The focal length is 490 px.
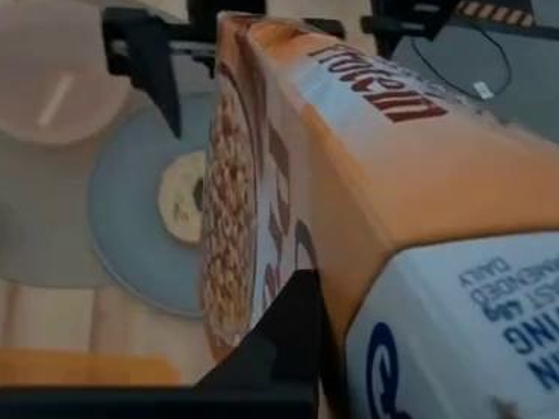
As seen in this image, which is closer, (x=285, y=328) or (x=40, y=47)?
(x=285, y=328)

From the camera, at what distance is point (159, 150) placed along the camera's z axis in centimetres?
56.4

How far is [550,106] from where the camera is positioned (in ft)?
6.19

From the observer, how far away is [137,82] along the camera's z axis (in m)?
0.38

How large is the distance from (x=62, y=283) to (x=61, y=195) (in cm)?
9.7

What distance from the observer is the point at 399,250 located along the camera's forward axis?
71mm

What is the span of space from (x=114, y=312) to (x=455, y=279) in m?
0.48

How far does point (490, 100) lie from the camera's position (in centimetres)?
182.9

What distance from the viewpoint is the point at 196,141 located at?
22.66 inches

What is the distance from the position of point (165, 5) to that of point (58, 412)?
0.69 metres

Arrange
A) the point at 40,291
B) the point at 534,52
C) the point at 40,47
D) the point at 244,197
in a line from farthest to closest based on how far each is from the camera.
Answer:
the point at 534,52 → the point at 40,47 → the point at 40,291 → the point at 244,197

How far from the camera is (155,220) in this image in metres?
0.53

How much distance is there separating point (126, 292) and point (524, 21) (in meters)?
2.11

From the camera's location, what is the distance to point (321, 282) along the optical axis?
9.8 cm

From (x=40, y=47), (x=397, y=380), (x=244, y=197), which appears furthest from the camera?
(x=40, y=47)

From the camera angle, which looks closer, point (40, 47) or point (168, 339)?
point (168, 339)

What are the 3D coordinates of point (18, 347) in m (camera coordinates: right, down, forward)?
(-0.250, 0.132, 0.467)

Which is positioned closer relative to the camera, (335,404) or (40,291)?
(335,404)

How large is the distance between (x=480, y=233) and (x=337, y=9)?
0.69 meters

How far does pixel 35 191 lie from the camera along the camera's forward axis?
1.719ft

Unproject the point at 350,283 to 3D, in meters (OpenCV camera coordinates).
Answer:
(0.012, 0.013, 0.084)

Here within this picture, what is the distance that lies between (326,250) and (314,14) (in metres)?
0.66

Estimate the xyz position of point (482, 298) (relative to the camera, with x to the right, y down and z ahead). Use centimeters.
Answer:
(2.5, 1.1, 6.0)
